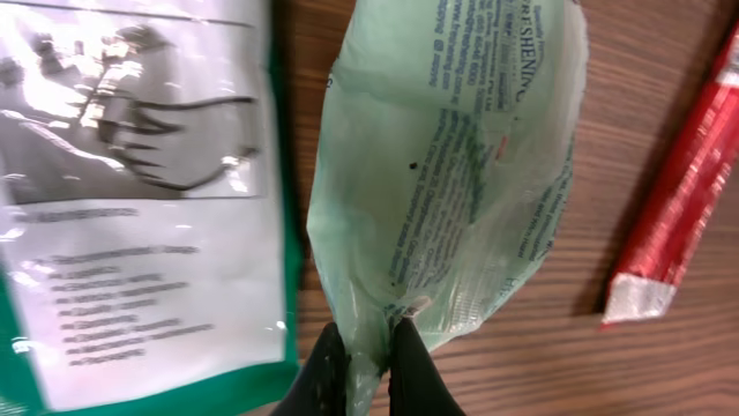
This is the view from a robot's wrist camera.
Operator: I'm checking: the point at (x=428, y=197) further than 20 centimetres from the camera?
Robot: No.
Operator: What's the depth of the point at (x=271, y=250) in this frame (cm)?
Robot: 10.5 centimetres.
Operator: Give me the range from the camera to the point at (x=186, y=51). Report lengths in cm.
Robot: 7.8 centimetres.
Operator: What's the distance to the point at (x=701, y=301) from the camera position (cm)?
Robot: 21.4 centimetres.
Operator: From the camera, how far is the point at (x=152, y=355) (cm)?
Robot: 10.0 centimetres.
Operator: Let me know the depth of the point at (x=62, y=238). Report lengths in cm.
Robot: 8.0 centimetres.
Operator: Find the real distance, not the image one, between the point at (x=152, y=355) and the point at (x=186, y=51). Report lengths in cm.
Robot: 7.9 centimetres.
